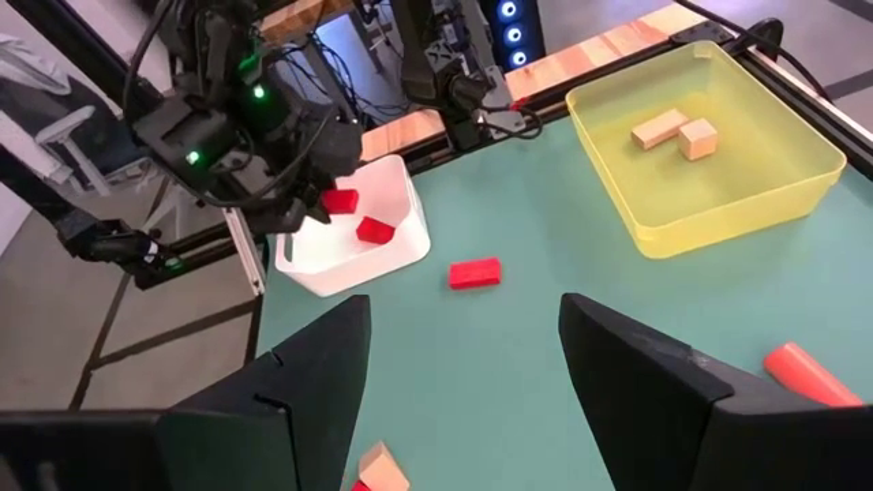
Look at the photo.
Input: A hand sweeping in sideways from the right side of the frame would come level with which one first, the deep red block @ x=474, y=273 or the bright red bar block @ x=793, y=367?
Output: the bright red bar block
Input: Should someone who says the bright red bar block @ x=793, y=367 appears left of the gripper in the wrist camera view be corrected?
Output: yes
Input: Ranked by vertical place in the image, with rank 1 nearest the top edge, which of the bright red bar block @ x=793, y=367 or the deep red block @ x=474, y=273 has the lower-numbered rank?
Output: the deep red block
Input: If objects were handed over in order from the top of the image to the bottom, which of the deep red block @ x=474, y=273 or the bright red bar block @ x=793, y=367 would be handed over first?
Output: the deep red block
